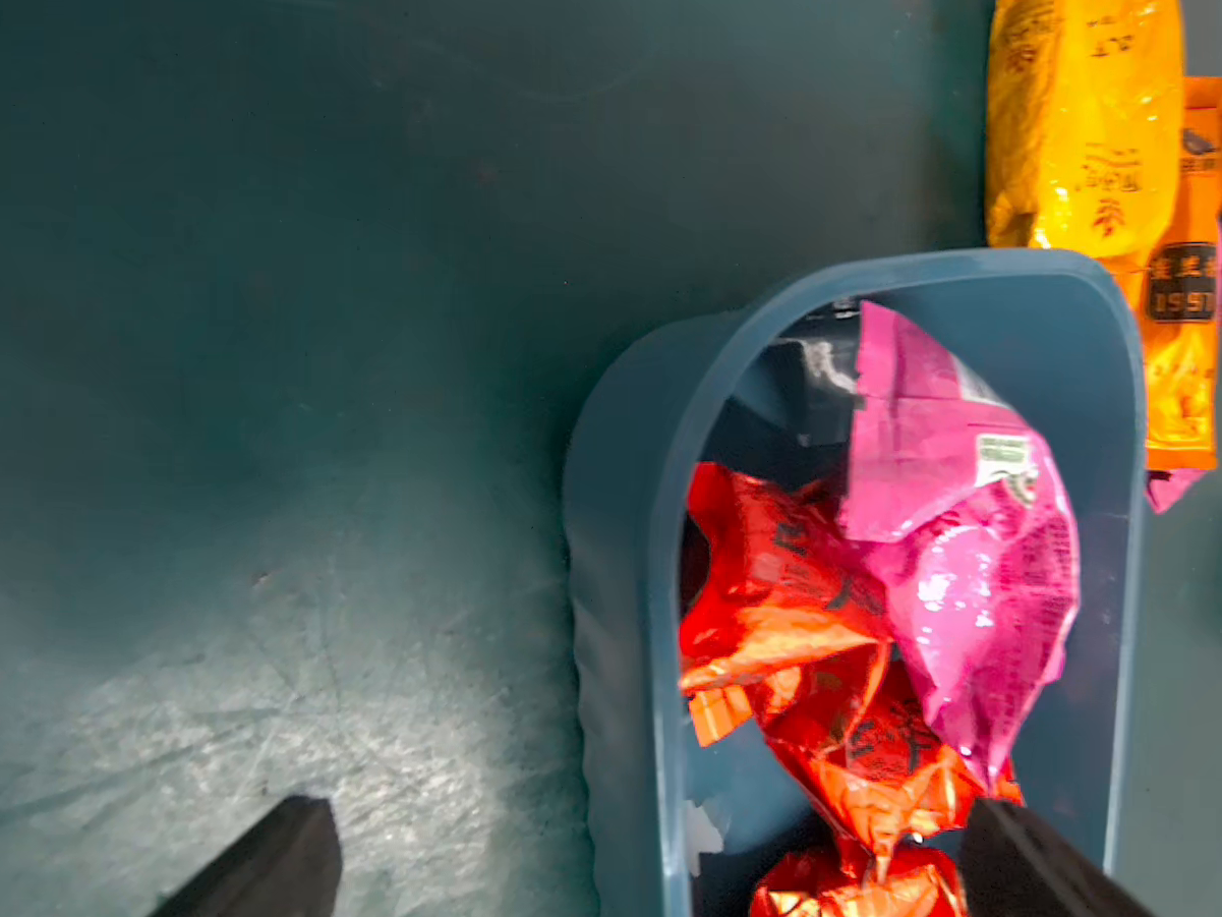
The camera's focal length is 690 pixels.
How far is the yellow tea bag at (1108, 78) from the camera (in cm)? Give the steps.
True size ≈ 6.0 cm
Edge pixels: (989, 70), (1183, 83)
Size in pixels = √((1183 − 989)² + (83 − 70)²) = 194 px
Depth = focal length × true size / size in pixels = 690 × 6.0 / 194 = 21.3 cm
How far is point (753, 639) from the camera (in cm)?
14.8
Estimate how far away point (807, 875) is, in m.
0.212
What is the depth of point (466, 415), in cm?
15.6
